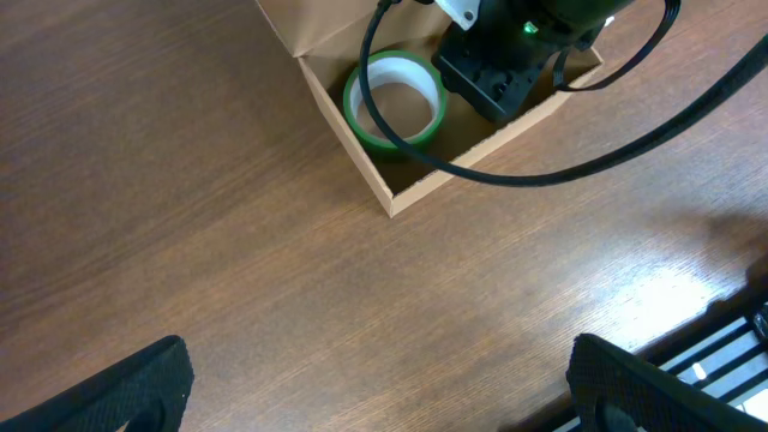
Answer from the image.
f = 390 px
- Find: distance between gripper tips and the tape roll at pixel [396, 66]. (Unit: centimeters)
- The gap is 32.9 centimetres.
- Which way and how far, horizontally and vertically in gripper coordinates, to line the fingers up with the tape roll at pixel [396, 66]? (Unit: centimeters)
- Move the gripper 1.1 centimetres to the right and 3.7 centimetres up.
